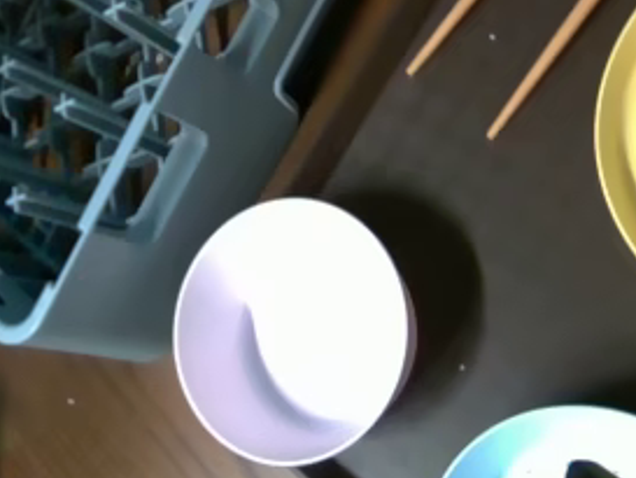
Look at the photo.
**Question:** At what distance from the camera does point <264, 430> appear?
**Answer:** approximately 36.0 cm

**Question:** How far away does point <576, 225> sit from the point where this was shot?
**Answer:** approximately 34.0 cm

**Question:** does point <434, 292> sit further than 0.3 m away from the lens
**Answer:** yes

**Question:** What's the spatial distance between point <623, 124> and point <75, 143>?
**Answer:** approximately 31.7 cm

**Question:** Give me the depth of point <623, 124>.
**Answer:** approximately 33.3 cm

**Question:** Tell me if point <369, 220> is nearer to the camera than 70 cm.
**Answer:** yes

